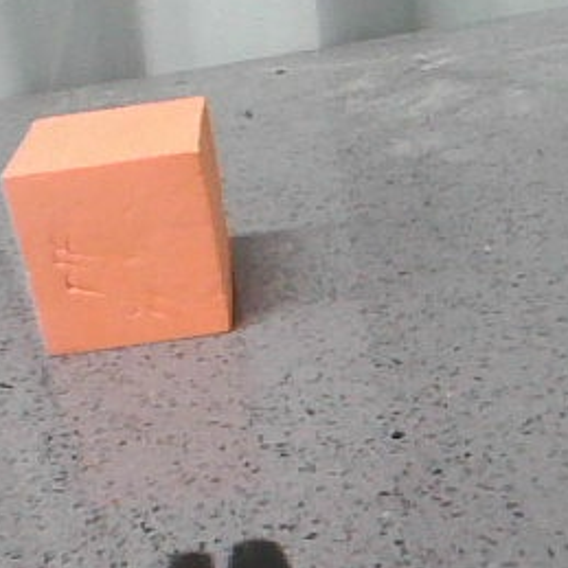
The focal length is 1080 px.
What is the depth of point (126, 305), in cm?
33.6
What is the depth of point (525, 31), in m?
0.597
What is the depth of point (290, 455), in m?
0.277
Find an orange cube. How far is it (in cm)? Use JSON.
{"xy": [126, 224], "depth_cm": 32.3}
